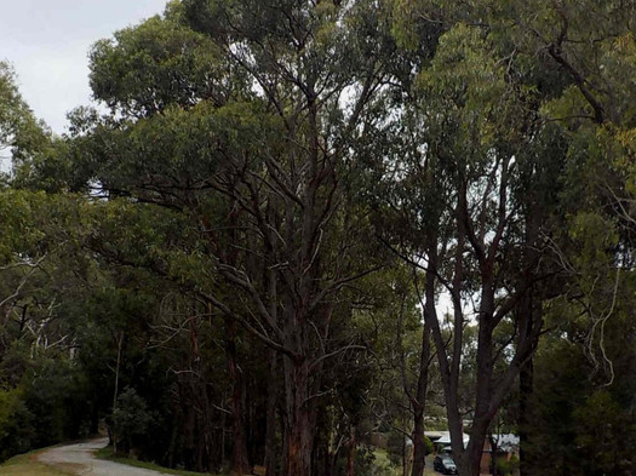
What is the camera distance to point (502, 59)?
1859 cm

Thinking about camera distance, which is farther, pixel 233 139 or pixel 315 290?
pixel 315 290

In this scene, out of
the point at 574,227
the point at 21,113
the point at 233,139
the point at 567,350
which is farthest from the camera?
the point at 21,113

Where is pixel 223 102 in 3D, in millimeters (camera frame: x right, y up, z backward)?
(-2284, 3263, -23970)

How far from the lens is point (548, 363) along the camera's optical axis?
2668 centimetres

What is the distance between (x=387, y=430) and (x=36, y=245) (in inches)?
1050

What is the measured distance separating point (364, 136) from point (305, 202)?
8.07ft

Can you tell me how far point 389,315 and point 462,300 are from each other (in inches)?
278

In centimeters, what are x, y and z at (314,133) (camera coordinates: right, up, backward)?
(-8, 247, -2350)

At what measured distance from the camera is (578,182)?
1819 cm

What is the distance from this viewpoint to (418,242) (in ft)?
77.2

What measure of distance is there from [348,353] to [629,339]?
11.6 meters

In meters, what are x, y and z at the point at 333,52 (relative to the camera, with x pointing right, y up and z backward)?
(0.37, 4.17, -22.42)

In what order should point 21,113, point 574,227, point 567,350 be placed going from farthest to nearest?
point 21,113, point 567,350, point 574,227

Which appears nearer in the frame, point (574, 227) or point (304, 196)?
point (574, 227)

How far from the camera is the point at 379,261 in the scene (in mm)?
25370

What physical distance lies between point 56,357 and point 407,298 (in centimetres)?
2498

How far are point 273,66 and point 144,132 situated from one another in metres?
3.82

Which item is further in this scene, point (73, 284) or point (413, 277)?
point (73, 284)

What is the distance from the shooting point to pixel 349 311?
30.3 meters

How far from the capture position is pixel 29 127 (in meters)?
33.4

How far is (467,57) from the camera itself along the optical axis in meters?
18.0

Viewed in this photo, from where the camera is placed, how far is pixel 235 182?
85.1 feet
